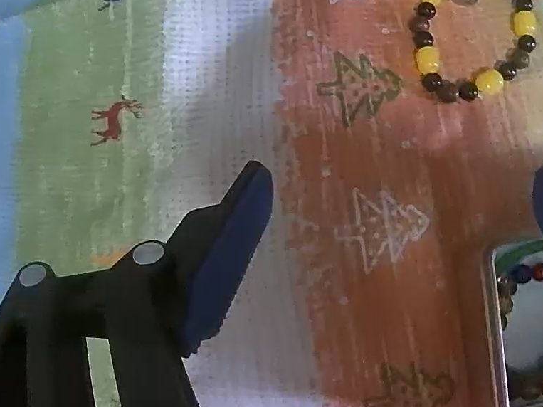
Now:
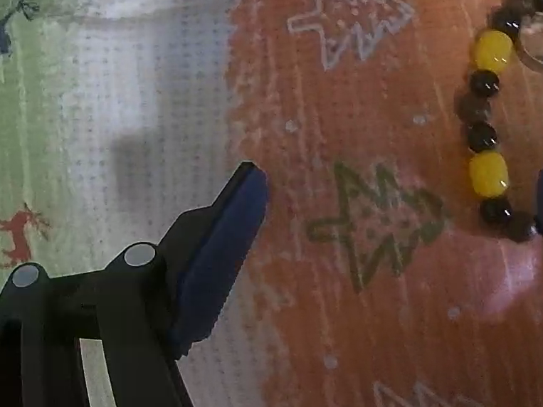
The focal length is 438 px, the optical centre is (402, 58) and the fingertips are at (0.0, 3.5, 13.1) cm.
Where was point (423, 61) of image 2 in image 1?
[389, 0]
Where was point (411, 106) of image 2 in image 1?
[381, 24]
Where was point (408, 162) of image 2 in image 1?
[378, 53]
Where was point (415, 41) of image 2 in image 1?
out of view
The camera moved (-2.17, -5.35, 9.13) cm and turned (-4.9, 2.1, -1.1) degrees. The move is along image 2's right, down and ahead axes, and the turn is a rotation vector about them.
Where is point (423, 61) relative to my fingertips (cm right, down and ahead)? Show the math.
Same point in image 1: (389, 0)
Lens distortion: small
Corrected for the turn = (389, 0) rotated by (4.9, -2.1, 1.1) degrees = (374, -39)
Disparity in y = -39 − 61 = -100 px
Pixels from centre = -39 − 58 = -97 px
Depth = (focal length × move down − pixels from centre × move ahead) ÷ disparity = (438 × (-5.35) − (-97) × 9.13) ÷ (-100) = (-2343.3 − (-885.61)) ÷ (-100) = -1457.69 ÷ (-100) = 14.6 cm
Right of the camera = (x − centre x) × depth ÷ focal length = (423 − 402) × 14.6 ÷ 438 = 0.7 cm
Down from the camera = (y − centre y) × depth ÷ focal length = (61 − 58) × 14.6 ÷ 438 = 0.1 cm
From the fingertips = (right, down, depth) − fingertips = (0.7, 0.1, 14.6) − (0.0, 3.5, 13.1) = (0.7, -3.4, 1.5) cm
Would closing now pinch that exact spot? no
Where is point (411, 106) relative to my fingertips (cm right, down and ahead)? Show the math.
Same point in image 1: (381, 24)
Lens distortion: small
Corrected for the turn = (381, 24) rotated by (4.9, -2.1, 1.1) degrees = (366, -15)
Disparity in y = -15 − 106 = -121 px
Pixels from centre = -15 − 58 = -73 px
Depth = (focal length × move down − pixels from centre × move ahead) ÷ disparity = (438 × (-5.35) − (-73) × 9.13) ÷ (-121) = (-2343.3 − (-666.49)) ÷ (-121) = -1676.81 ÷ (-121) = 13.9 cm
Right of the camera = (x − centre x) × depth ÷ focal length = (411 − 402) × 13.9 ÷ 438 = 0.3 cm
Down from the camera = (y − centre y) × depth ÷ focal length = (106 − 58) × 13.9 ÷ 438 = 1.5 cm
From the fingertips = (right, down, depth) − fingertips = (0.3, 1.5, 13.9) − (0.0, 3.5, 13.1) = (0.3, -2.0, 0.8) cm
Would closing now pinch that exact spot? maybe
